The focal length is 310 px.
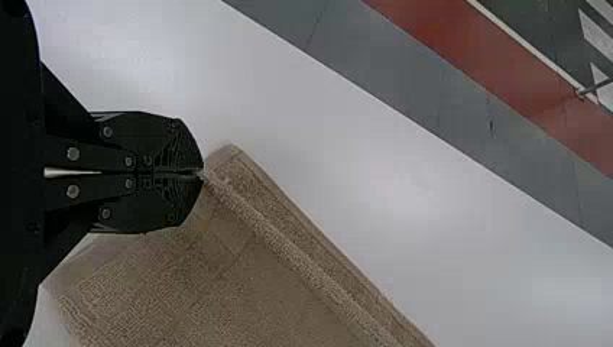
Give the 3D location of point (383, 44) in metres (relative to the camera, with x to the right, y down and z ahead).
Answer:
(0.442, -0.735, 1.787)

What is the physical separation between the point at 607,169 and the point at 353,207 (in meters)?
3.13

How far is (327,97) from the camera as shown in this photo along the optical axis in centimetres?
34.0

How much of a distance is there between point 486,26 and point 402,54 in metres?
1.15

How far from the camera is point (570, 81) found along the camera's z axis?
2751mm

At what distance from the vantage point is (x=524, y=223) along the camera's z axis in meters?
0.41

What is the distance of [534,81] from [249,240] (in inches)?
116.89

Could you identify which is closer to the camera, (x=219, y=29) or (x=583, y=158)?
(x=219, y=29)

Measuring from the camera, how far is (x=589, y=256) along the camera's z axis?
0.44 metres

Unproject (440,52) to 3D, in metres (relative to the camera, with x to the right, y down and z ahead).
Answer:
(0.864, -0.774, 2.013)

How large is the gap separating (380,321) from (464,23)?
8.618 feet

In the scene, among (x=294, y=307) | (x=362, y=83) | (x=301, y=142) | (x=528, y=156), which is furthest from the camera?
(x=528, y=156)

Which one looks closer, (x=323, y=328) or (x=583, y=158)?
(x=323, y=328)

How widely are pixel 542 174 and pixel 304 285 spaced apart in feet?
7.64

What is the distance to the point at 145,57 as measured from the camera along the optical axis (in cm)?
26.9

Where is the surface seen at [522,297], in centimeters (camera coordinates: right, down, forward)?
(25.1, 14.5, 36.0)

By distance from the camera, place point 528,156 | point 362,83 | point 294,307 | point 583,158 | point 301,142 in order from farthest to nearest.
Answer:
point 583,158
point 528,156
point 362,83
point 301,142
point 294,307

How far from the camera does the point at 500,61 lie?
7.641 ft

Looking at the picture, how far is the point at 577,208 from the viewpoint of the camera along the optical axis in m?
2.04

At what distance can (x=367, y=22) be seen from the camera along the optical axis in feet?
5.90

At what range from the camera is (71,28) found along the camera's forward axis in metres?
0.25

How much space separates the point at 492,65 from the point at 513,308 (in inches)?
93.96

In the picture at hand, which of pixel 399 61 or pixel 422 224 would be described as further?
pixel 399 61
